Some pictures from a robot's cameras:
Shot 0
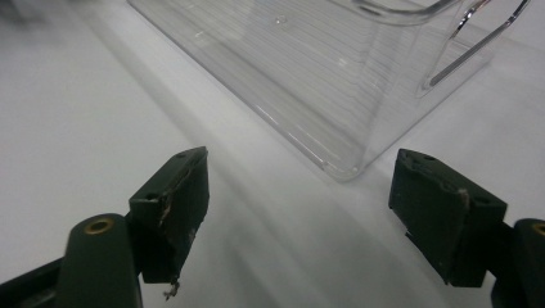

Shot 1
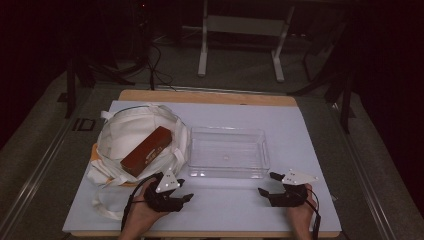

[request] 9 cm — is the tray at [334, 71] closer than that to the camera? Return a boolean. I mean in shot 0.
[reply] false
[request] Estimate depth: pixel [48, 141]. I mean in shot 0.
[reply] 14.7 cm
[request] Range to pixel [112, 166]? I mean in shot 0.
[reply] 13.6 cm
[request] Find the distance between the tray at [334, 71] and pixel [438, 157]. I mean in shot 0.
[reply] 8.0 cm
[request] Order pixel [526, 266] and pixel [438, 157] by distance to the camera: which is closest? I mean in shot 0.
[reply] pixel [526, 266]
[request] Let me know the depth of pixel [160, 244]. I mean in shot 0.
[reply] 6.7 cm
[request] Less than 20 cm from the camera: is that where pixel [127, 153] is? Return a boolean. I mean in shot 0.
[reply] true
